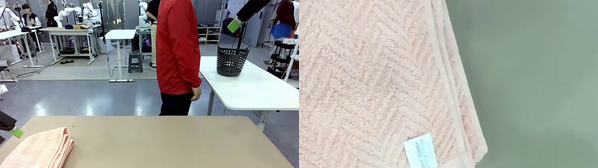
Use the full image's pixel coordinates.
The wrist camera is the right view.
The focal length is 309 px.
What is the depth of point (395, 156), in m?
0.265
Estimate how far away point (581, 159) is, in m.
0.467
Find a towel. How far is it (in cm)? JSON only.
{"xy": [342, 58], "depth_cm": 24.0}
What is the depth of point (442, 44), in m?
0.277
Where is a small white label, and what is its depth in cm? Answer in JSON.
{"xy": [422, 154], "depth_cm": 27.5}
